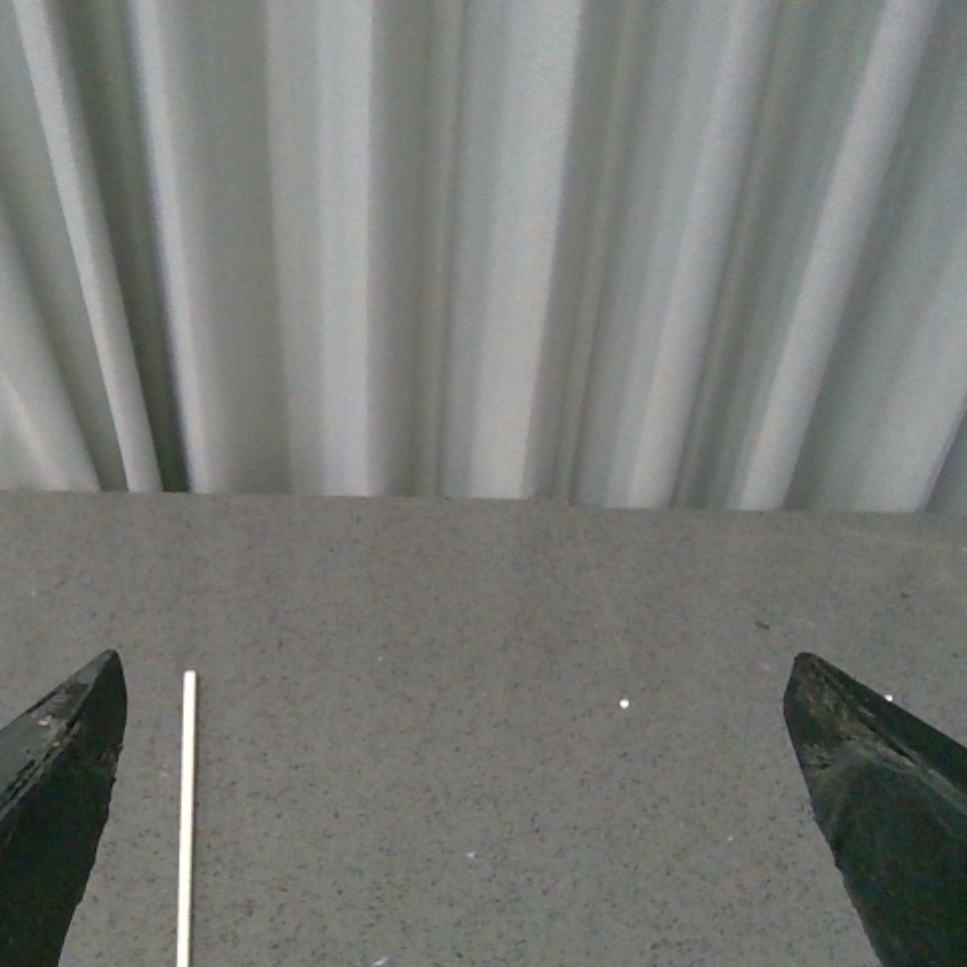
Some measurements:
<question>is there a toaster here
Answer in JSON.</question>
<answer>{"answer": false}</answer>
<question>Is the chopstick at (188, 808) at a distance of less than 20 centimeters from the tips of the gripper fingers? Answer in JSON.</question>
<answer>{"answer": false}</answer>
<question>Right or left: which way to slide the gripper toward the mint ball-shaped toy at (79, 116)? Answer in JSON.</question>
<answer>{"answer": null}</answer>
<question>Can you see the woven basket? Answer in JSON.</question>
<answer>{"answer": false}</answer>
